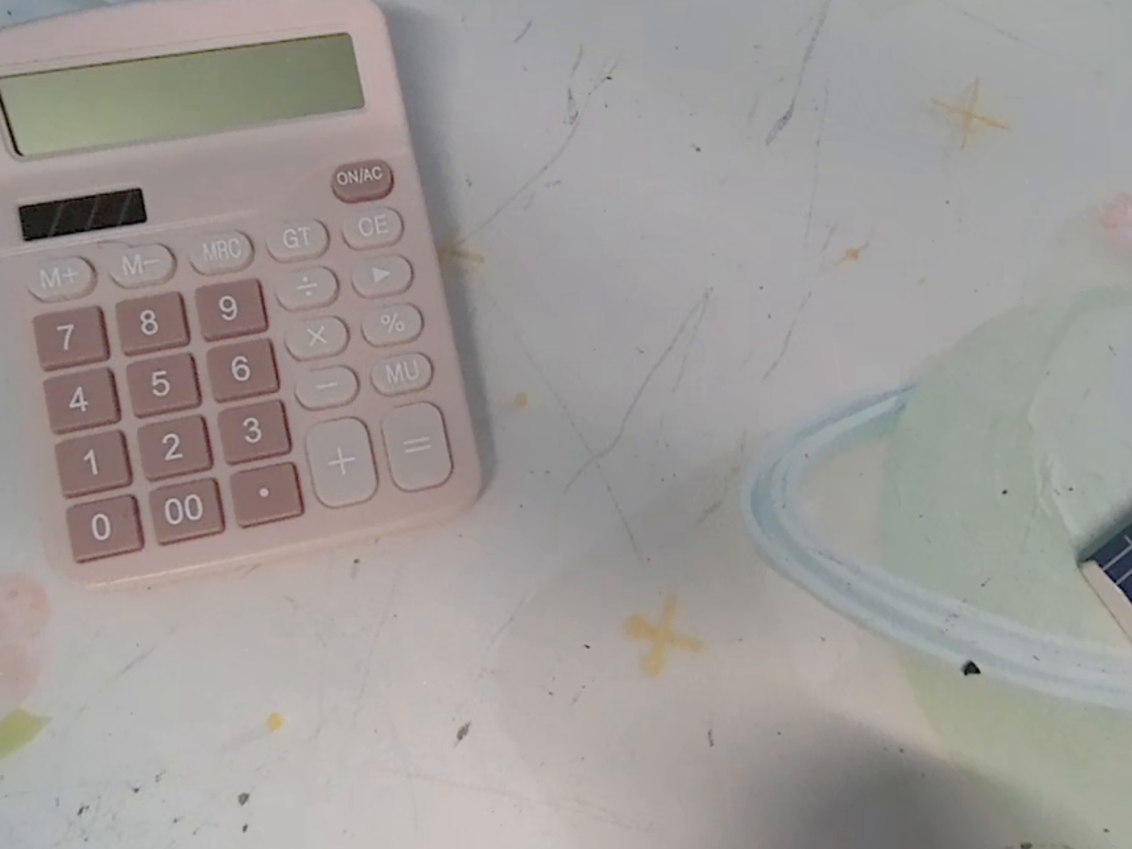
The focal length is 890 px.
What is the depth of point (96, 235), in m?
0.244
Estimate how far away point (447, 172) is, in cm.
28.9
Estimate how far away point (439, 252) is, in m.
0.281
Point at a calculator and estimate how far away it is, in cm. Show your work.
Pixel: (235, 344)
Edge pixels: (12, 319), (429, 232)
Size in pixels = √((429 - 12)² + (319 - 232)²) = 426 px
Actual size ≈ 11.4 cm
Depth = focal length · actual size / size in pixels = 890 · 11.4 / 426 = 23.8 cm
